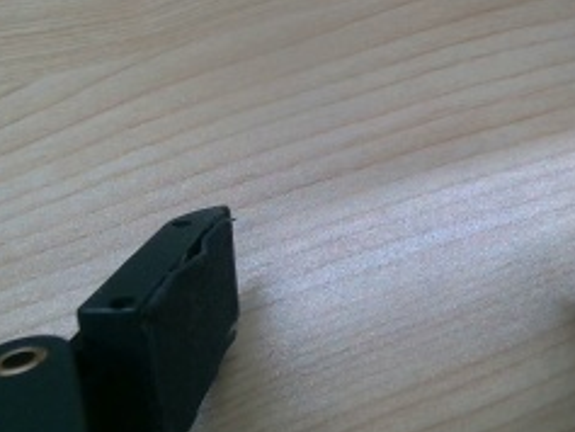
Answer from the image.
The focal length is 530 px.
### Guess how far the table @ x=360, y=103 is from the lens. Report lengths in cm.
13.1

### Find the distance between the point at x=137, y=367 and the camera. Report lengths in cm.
6.6

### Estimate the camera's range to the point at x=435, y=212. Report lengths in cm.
11.3

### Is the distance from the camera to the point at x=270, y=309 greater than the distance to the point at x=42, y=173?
No

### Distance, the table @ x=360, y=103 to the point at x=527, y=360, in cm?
7.2

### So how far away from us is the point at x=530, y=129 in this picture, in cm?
12.0

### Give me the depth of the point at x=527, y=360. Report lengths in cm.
9.6

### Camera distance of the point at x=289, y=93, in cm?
13.5

